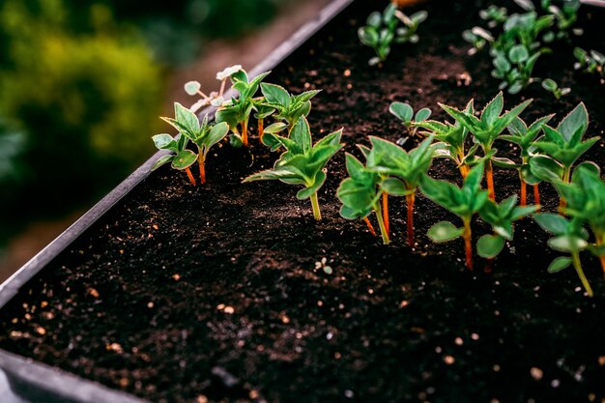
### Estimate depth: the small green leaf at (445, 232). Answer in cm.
Maybe 47.1 cm.

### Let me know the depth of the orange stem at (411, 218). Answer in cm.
Approximately 51.0 cm.

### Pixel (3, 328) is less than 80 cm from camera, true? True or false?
True

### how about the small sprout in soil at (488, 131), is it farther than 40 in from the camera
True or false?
False

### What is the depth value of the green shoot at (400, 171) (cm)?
It's about 47.4 cm away.

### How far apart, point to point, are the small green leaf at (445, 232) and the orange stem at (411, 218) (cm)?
Around 4.1 cm, point to point.

